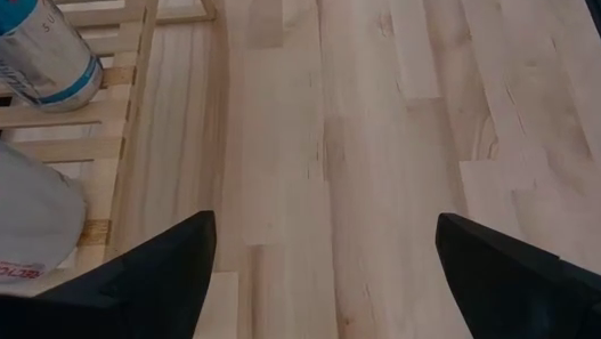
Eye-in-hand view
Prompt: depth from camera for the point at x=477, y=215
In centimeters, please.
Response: 37.0 centimeters

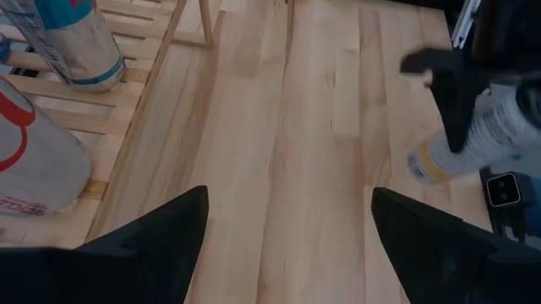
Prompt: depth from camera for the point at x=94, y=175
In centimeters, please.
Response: 20.5 centimeters

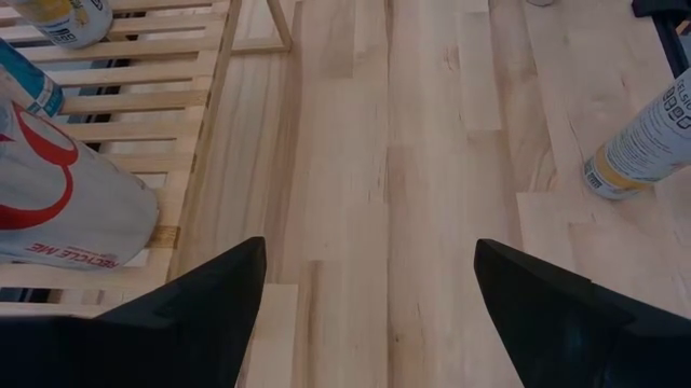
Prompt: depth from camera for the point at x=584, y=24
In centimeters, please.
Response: 45.4 centimeters

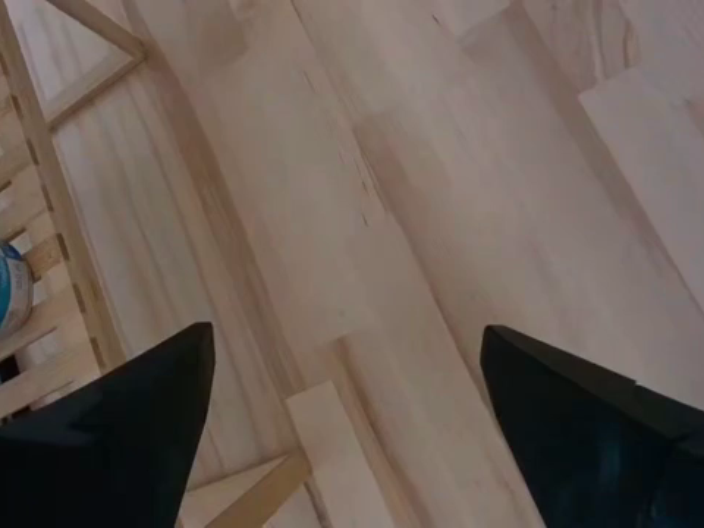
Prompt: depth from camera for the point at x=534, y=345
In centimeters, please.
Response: 9.6 centimeters

